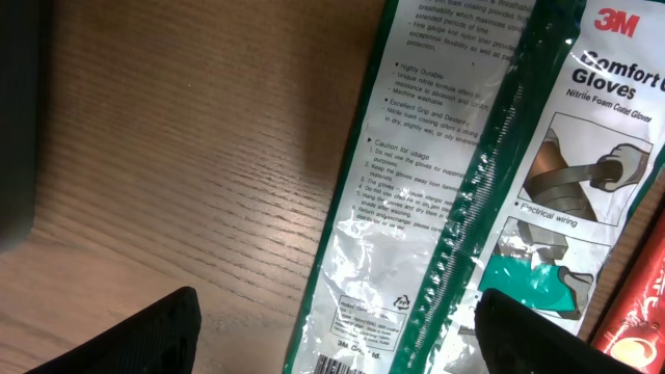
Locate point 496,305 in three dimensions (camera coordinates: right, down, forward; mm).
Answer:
(40, 29, 83)

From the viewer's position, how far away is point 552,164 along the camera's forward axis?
0.140 metres

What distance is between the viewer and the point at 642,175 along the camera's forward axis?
14.1cm

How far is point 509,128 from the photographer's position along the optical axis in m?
0.139

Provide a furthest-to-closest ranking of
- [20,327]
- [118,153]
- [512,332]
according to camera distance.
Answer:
[20,327]
[118,153]
[512,332]

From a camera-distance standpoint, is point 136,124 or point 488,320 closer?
point 488,320

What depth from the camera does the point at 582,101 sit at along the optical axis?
13.3cm

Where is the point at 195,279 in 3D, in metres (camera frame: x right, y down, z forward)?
(-0.077, 0.051, 0.185)

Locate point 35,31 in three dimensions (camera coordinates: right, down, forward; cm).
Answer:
(-14.1, -7.4, 15.7)

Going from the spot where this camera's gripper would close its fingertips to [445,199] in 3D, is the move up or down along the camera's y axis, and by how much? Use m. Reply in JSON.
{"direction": "up", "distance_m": 0.028}

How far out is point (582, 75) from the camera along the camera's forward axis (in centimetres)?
13.1

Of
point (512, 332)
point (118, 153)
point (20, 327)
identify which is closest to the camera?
point (512, 332)

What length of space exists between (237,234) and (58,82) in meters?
0.116

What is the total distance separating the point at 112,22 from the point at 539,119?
0.196 metres

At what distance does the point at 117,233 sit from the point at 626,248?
0.254 meters

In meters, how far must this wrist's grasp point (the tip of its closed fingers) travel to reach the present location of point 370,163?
0.073

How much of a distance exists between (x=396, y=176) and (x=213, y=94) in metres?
0.094

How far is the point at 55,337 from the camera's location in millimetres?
204

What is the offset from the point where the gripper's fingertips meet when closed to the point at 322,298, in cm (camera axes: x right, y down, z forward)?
(-0.6, 2.2, 7.5)

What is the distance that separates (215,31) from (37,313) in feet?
0.651

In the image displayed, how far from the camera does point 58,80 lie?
0.544 ft

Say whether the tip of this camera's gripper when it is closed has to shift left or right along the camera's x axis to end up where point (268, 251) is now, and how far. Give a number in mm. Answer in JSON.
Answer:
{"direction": "left", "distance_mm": 34}

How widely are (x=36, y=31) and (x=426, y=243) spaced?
0.686 ft

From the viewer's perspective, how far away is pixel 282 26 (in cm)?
15.0

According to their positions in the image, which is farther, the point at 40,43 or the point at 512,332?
the point at 40,43

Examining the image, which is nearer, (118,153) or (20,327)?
(118,153)

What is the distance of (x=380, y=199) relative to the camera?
0.154 m
